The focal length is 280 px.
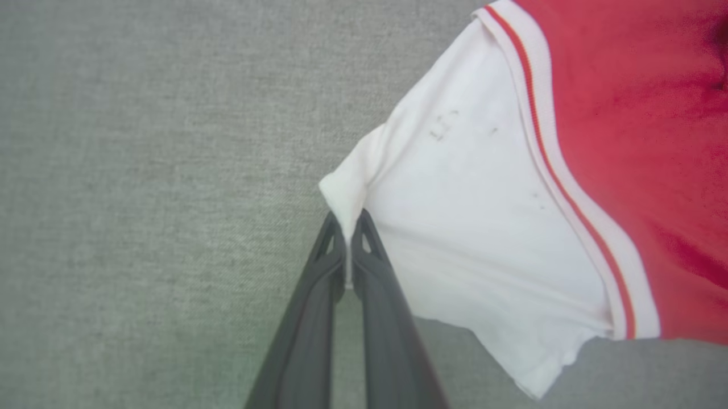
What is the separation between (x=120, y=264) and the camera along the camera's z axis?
0.106 meters

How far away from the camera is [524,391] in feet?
0.358

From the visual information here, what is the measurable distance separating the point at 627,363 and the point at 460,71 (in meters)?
0.154

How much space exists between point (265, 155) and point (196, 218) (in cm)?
3.8

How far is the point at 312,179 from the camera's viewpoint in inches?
4.59

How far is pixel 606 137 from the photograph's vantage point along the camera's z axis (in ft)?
0.393

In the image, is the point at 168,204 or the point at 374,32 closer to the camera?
the point at 168,204

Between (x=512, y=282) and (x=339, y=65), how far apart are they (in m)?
0.119

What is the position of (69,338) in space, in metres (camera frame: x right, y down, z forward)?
(-0.115, 0.056, 0.102)

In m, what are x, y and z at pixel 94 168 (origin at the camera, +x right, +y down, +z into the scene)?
(-0.112, -0.012, 0.112)

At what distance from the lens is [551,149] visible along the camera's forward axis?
0.391ft

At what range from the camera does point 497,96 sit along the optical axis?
4.84 inches

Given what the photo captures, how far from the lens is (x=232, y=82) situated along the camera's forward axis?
0.123 metres

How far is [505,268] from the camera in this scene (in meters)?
0.109

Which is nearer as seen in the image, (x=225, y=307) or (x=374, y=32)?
(x=225, y=307)

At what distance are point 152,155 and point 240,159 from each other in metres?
0.037

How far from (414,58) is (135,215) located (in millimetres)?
139

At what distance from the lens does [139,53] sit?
0.124 meters

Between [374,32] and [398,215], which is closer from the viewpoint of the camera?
[398,215]

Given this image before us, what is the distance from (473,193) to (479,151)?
19mm

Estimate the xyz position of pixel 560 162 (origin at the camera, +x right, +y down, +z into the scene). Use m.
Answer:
(0.086, -0.014, 0.118)
